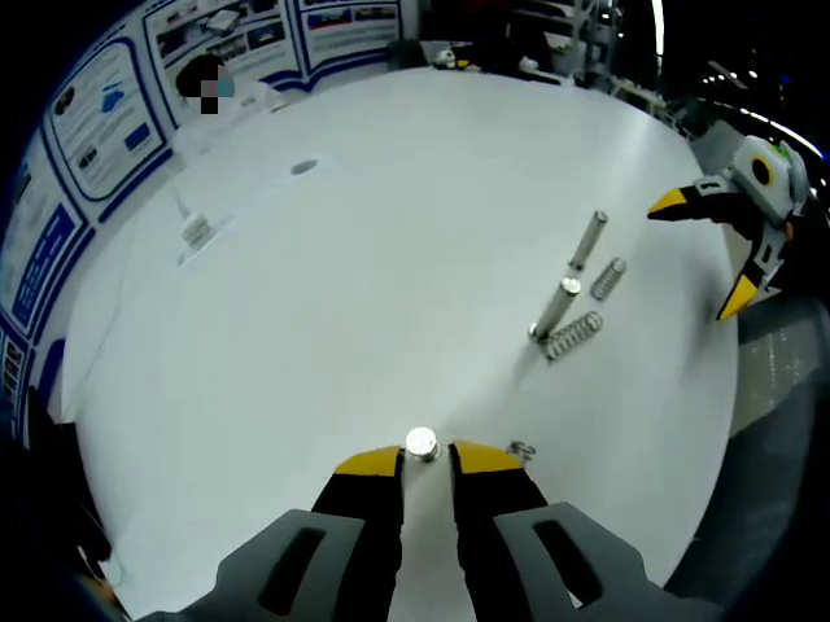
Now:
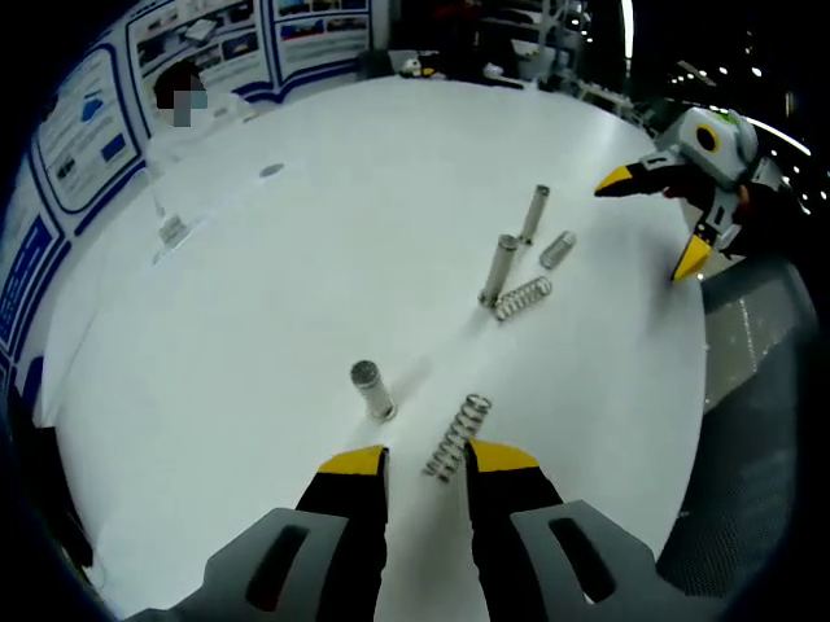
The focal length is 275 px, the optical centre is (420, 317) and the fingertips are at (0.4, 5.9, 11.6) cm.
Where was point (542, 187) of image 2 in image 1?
[600, 213]
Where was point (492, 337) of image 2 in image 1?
[542, 377]
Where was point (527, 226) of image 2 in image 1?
[579, 253]
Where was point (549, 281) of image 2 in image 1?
[599, 316]
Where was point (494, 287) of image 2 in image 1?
[547, 324]
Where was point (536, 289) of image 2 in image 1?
[587, 325]
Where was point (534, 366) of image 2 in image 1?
[580, 407]
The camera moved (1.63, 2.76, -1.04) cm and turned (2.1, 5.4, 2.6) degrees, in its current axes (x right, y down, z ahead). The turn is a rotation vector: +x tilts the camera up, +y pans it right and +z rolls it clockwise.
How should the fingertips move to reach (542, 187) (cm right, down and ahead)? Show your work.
Same point in image 1: (600, 213)
Lens distortion: large, but it has little effect on this depth
With the camera's turn undone = (600, 213) rotated by (-2.1, -5.4, -2.6) degrees = (559, 223)
Disparity in y = 223 - 187 = 36 px
Pixels from centre = 223 - 317 = -94 px
Depth = (focal length * move down - pixels from centre * move ahead) / disparity = (275 * 2.76 - (-94) * (-1.04)) / 36 = (759 - 97.76) / 36 = 661.24 / 36 = 18.4 cm
Right of the camera ≈ 9.6 cm
Down from the camera ≈ -10.3 cm
Offset = (right, down, depth) - fingertips = (9.6, -10.3, 18.4) - (0.4, 5.9, 11.6) = (9.2, -16.2, 6.8) cm
Between the fingers? no
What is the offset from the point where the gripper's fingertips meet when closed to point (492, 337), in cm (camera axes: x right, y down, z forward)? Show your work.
Same point in image 1: (542, 377)
Lens distortion: too large to triangulate
Estimated depth ≈ 17.9 cm
Right of the camera = (x - centre x) * depth / focal length = (492 - 420) * 17.9 / 275 = 4.7 cm
Down from the camera = (y - centre y) * depth / focal length = (337 - 317) * 17.9 / 275 = 1.3 cm
Offset = (right, down, depth) - fingertips = (4.7, 1.3, 17.9) - (0.4, 5.9, 11.6) = (4.3, -4.6, 6.3) cm
Between the fingers? no
